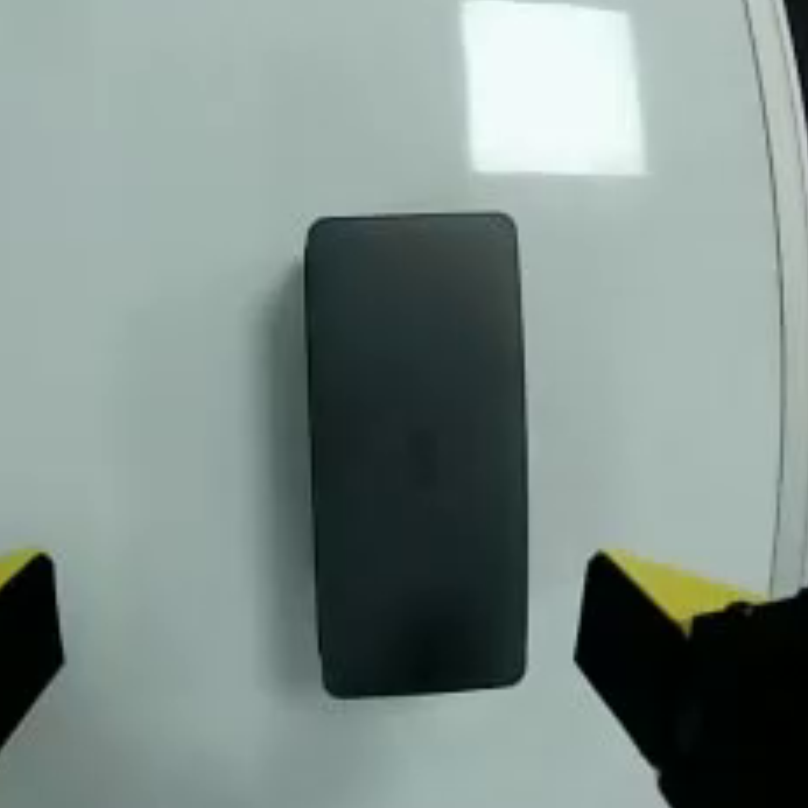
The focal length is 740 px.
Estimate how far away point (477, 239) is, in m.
0.16
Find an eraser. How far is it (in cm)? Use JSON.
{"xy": [417, 456], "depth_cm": 15.3}
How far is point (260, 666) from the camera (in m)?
0.19
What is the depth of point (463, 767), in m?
0.18
